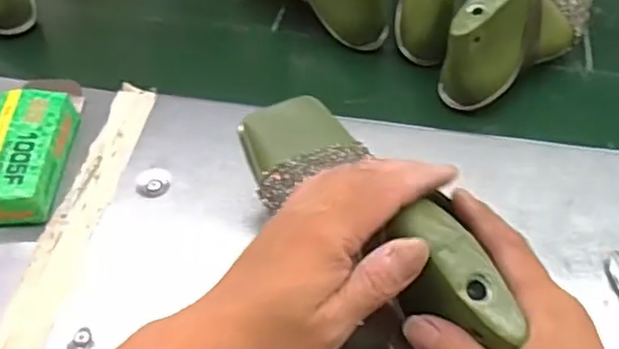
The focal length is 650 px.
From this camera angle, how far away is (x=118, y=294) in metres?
0.415

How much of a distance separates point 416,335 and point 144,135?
0.906ft

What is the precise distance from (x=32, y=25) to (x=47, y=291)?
0.344m

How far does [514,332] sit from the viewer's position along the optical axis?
0.303 metres

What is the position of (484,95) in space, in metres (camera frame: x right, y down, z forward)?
(0.153, -0.068, 0.558)

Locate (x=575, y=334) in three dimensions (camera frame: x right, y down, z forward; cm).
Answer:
(13.0, 7.8, 30.3)

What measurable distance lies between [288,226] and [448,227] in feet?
0.270

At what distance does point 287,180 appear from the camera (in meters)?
0.402

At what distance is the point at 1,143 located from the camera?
457 millimetres

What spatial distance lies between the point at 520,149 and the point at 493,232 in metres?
0.171

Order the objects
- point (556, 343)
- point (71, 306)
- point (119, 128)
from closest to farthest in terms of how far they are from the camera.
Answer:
point (556, 343) → point (71, 306) → point (119, 128)

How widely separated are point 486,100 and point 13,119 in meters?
0.377

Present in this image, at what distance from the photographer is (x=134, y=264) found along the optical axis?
0.430 metres

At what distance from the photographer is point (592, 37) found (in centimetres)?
65.5

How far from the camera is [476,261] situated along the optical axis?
0.319 meters

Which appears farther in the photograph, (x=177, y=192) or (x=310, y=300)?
(x=177, y=192)

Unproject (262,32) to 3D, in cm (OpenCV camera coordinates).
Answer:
(-4.6, -14.0, 65.7)

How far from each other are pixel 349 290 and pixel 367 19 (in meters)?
0.355

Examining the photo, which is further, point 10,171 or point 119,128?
point 119,128

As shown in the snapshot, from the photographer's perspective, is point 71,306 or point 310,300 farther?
point 71,306

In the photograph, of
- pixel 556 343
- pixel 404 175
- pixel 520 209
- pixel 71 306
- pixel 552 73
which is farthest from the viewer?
pixel 552 73

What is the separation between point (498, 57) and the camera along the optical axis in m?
0.546

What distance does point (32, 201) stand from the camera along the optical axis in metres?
0.433
